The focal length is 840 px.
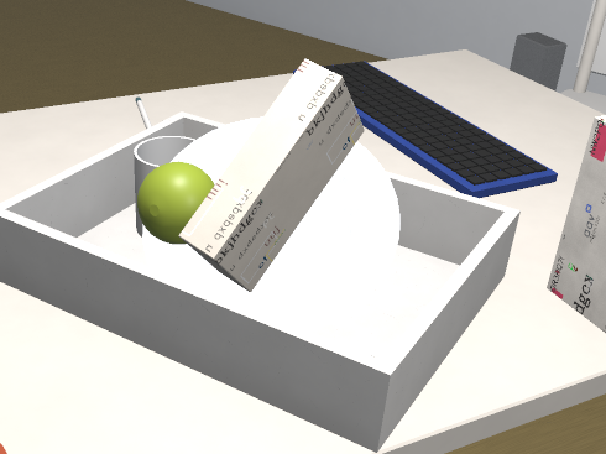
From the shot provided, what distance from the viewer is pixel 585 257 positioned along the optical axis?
79.5cm

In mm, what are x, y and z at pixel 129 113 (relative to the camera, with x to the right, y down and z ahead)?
(-240, -157, 1160)

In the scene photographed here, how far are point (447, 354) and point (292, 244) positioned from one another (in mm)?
170

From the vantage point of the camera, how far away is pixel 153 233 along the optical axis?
743 millimetres

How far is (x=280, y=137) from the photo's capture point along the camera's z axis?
27.18 inches

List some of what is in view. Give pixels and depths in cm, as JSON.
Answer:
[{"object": "keyboard", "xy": [438, 136], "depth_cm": 111.8}]

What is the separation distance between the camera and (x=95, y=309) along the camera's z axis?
0.73m

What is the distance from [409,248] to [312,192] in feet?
0.58

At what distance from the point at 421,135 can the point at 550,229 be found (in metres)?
0.24

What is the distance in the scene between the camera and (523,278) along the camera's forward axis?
860mm

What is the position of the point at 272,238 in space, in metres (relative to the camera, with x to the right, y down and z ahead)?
(-0.026, 0.010, 0.736)

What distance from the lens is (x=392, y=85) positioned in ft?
4.19

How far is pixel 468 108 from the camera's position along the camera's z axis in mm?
1261

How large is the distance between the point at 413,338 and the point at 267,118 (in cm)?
21.6

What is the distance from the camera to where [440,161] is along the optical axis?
105.3 cm
